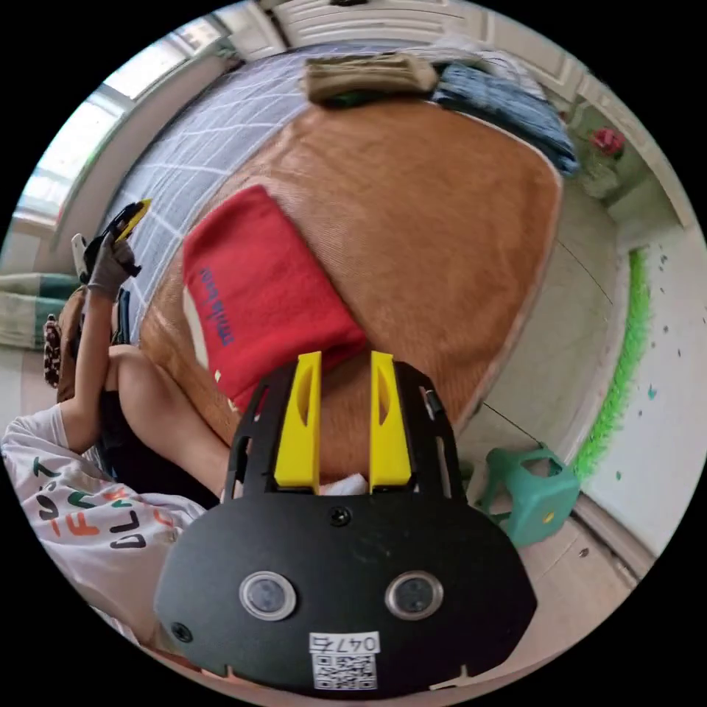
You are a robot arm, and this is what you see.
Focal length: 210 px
Operator: Camera-to-point at [303, 188] range? (in m) Number only.
Robot: 0.279
Operator: Which of the point at [173, 390] and the point at [327, 303] is the camera farther from?
Robot: point at [173, 390]
Operator: Find the distance between the point at [441, 274] and the camera. (in m) Number only.
Robot: 0.250
Operator: Taking 0.45 m as the threshold, is the point at [212, 456] beyond it from the camera? Answer yes or no.
Robot: no
Operator: depth of the point at [479, 357]
(in m) Number only.
Robot: 0.248
